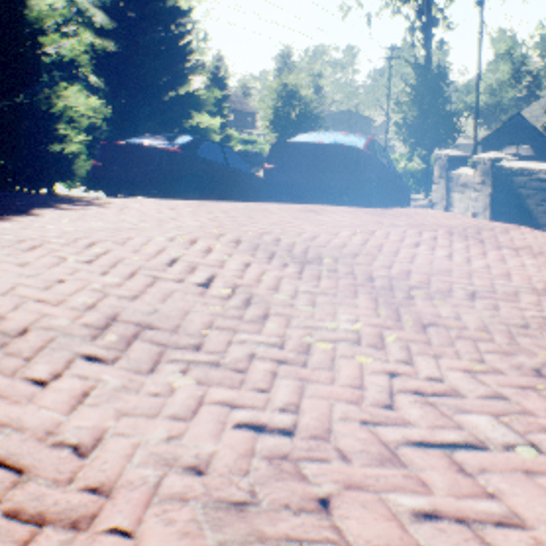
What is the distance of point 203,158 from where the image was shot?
44.0ft

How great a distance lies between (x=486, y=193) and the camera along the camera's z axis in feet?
26.9

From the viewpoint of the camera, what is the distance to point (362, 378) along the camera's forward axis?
324 cm

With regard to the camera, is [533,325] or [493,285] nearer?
[533,325]

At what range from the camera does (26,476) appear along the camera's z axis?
7.92ft

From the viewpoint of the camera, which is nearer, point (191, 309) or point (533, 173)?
point (191, 309)

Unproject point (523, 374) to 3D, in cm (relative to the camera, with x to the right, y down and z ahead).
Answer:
(134, 52, 334)

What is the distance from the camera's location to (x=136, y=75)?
19.4 meters

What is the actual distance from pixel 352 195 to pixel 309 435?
7.84 metres

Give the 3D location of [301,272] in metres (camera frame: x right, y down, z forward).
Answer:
(0.25, -0.04, 5.09)

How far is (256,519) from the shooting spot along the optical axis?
219cm

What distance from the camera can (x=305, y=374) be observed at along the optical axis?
326 centimetres

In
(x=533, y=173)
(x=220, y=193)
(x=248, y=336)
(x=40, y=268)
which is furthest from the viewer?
(x=220, y=193)

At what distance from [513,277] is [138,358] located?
10.8 feet

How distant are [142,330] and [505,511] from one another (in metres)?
2.17

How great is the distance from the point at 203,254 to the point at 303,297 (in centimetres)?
134

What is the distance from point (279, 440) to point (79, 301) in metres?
2.00

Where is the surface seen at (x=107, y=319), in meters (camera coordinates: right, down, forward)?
(-0.90, 0.21, 3.90)

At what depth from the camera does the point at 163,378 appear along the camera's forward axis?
124 inches

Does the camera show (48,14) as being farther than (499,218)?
Yes

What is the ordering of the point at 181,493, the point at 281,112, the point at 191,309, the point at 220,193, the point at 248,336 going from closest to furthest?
the point at 181,493 < the point at 248,336 < the point at 191,309 < the point at 220,193 < the point at 281,112

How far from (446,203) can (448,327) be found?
5.87 m

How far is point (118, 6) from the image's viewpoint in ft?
63.7
